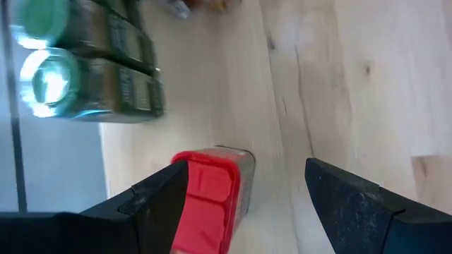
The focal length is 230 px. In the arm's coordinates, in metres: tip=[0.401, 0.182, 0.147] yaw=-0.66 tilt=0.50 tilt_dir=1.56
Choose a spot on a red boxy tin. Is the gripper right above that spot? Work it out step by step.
Red boxy tin: pixel (222, 165)
Where the gripper would land: (274, 154)
Gap right in the picture ~ -0.020 m
Gap up in the picture ~ -0.002 m
Picture right, in the arm's axes = (cos(yaw), sin(yaw)) = (cos(-0.66), sin(-0.66)) = (0.790, -0.613)
Picture up, in the arm's axes = (-sin(yaw), cos(yaw)) = (0.613, 0.790)
Move = gap right * picture right + gap up * picture up = -0.020 * (0.790, -0.613) + (-0.002) * (0.613, 0.790) = (-0.017, 0.011) m
Goal = tip + move = (0.401, 0.182) + (-0.017, 0.011) = (0.384, 0.193) m
Length of the move = sqrt((-0.017)**2 + 0.011**2) = 0.02025 m
Lined up (within 0.02 m)? 0.02025 >= 0.02, so no
